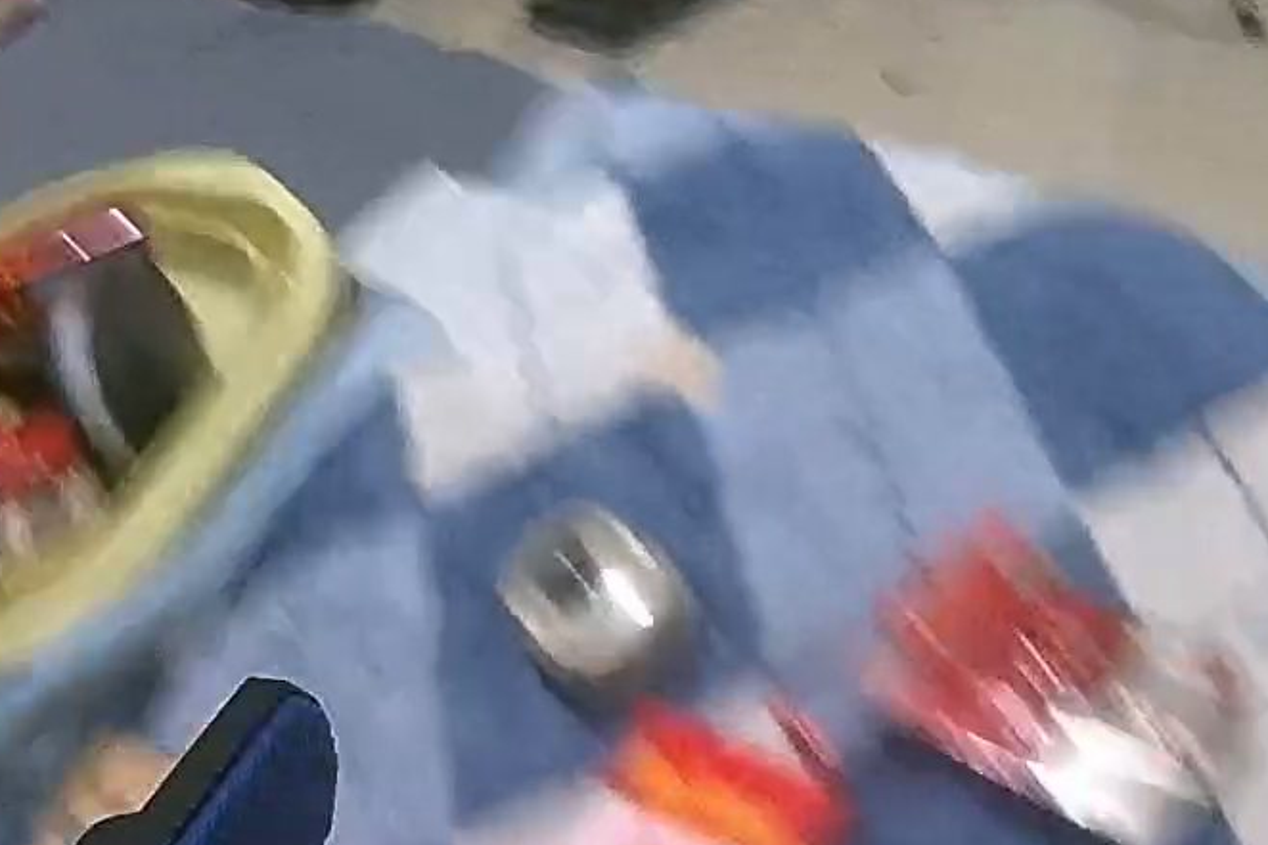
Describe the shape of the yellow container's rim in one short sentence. The visible part of the rim is curved, with a rounded end.
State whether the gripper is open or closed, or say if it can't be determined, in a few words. Can't tell; only one finger shows.
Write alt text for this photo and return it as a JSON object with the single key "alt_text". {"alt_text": "Blurry view of a blue and white checked cloth with a shiny silver object, red packages and part of a yellow container holding several items."}
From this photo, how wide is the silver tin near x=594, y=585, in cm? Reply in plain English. The physical width of the silver tin near x=594, y=585 comes out to 5.0 cm.
